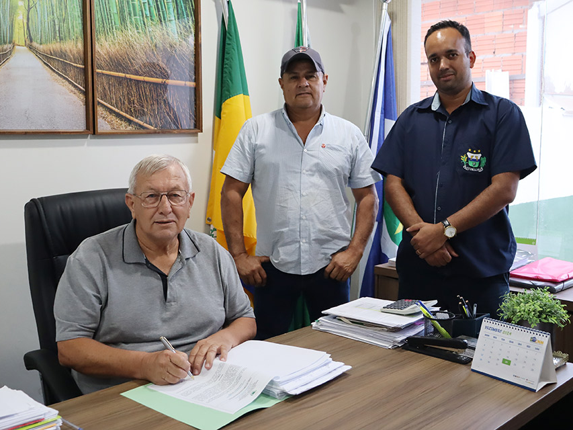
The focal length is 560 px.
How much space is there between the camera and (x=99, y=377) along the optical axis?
153cm

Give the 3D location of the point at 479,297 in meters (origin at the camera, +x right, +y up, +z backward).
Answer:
(0.71, -0.30, -2.09)

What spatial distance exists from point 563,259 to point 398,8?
5.64 ft

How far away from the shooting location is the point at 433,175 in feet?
7.05

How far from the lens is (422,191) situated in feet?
7.11

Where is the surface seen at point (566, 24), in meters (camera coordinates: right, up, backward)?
(1.41, 0.96, -2.88)

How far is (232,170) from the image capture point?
2.44m

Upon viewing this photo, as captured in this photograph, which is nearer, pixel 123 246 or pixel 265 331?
pixel 123 246

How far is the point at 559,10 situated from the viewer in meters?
2.90

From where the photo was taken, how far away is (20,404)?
1101mm

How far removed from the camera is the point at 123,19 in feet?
8.09

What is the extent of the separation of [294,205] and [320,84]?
1.77ft

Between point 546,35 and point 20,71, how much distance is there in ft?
8.28

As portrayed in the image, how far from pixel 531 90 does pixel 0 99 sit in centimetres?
256

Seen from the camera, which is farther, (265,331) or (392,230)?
(392,230)

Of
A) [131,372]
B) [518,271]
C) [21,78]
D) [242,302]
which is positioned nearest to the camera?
[131,372]

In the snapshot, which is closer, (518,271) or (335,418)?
(335,418)

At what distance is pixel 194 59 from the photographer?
9.01 ft

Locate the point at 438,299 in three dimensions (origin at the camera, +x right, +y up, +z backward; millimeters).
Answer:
(577, -321, -2159)

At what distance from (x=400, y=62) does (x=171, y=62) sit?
145 cm

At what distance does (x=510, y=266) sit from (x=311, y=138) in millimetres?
944

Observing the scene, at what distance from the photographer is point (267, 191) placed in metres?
2.43

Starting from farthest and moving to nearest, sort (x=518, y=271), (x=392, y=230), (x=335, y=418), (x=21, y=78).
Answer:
(x=392, y=230)
(x=518, y=271)
(x=21, y=78)
(x=335, y=418)
